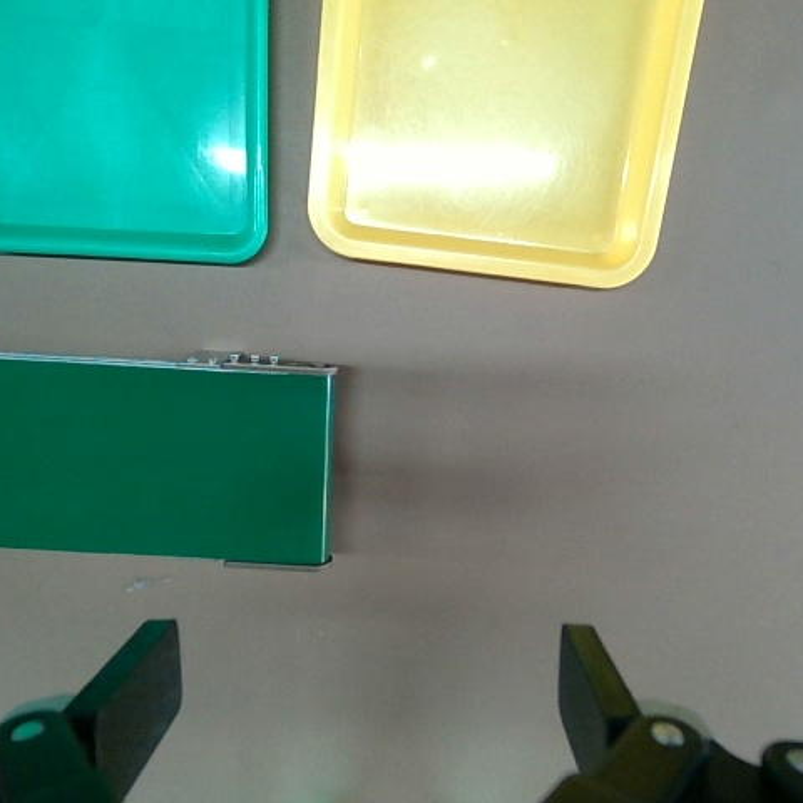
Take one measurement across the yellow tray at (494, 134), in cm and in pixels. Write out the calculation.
Actual size ≈ 26.3 cm
Opposite edges: (316, 118), (675, 145)
Apparent size = √((675 − 316)² + (145 − 118)²) = 360 px
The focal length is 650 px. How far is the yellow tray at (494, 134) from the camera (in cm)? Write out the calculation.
Depth = focal length × actual size ÷ apparent size = 650 × 26.3 ÷ 360 = 47.5 cm
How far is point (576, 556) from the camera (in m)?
0.579
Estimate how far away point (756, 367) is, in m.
0.540
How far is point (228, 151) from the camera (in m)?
0.496
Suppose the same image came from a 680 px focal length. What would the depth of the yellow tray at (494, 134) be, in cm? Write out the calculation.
Depth = focal length × actual size ÷ apparent size = 680 × 26.3 ÷ 360 = 49.7 cm
